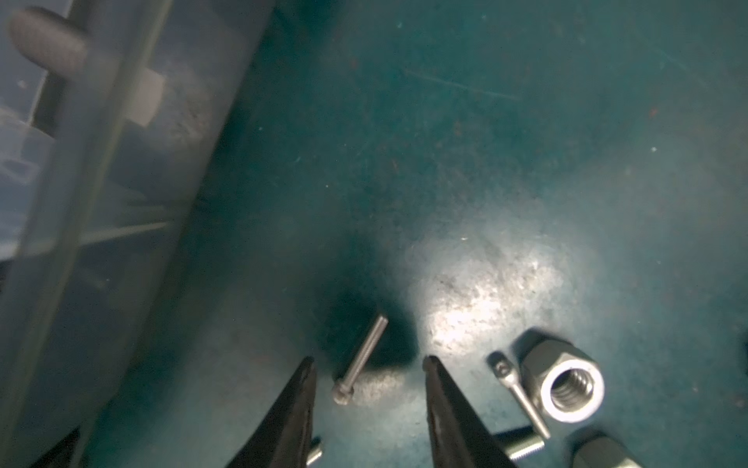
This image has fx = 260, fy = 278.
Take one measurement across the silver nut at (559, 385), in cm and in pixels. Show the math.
Real size ≈ 2.4 cm
Edges: (542, 409), (584, 353)
Size in pixels = √((584 - 542)² + (409 - 353)²) = 70 px
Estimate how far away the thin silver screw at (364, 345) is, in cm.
10.1
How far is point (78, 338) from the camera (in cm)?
7.1
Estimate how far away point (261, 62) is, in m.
0.091
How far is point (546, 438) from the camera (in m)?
0.106
